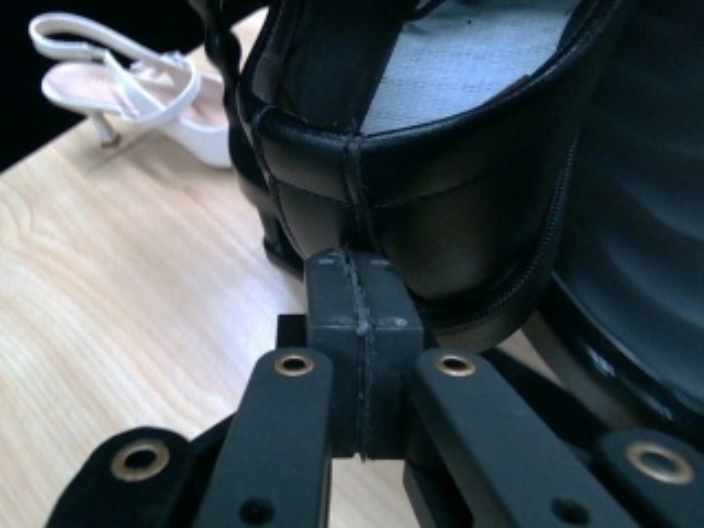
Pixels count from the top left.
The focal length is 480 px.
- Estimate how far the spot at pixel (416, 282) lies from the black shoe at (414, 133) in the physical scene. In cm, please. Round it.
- roughly 5cm
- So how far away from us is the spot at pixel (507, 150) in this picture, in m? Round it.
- roughly 0.10m
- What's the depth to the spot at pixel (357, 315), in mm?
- roughly 83mm
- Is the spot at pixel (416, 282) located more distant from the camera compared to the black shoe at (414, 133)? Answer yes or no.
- yes
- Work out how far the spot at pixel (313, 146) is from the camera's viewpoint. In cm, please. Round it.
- roughly 10cm
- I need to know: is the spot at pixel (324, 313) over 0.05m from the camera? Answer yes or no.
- yes
